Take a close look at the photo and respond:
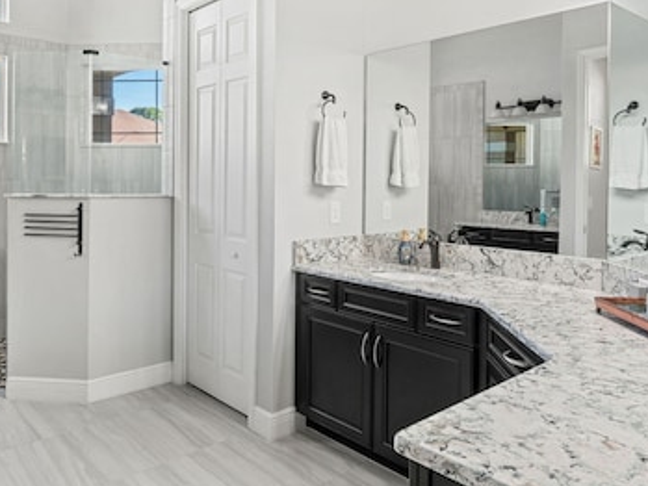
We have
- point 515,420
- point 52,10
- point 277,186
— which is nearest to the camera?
point 515,420

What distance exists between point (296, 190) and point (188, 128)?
108 centimetres

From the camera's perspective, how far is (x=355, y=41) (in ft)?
10.8

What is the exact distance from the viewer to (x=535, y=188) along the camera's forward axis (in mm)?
2801

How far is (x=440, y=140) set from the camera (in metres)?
3.16

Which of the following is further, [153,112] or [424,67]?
[153,112]

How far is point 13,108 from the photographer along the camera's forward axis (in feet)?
11.5

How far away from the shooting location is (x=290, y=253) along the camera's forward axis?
3.13 m

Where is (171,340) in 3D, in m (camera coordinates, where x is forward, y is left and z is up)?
(3.98, 1.08, -0.68)

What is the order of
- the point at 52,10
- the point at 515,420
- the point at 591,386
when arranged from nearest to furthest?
the point at 515,420, the point at 591,386, the point at 52,10

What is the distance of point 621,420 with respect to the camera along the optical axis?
1234mm

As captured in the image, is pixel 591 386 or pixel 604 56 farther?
pixel 604 56

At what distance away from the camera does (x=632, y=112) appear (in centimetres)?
234

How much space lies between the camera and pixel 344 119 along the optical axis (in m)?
3.23

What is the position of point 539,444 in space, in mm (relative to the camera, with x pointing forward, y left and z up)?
(1105, -383, -358)

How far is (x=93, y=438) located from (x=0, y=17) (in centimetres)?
376

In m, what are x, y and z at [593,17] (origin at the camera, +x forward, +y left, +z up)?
(2.51, -1.18, 1.00)

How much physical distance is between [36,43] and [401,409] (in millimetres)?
4417

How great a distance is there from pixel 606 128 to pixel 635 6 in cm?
50

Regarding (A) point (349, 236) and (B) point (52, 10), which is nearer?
(A) point (349, 236)

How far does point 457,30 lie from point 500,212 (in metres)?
1.00

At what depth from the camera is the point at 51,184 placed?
3498 millimetres

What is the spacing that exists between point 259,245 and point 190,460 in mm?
1139
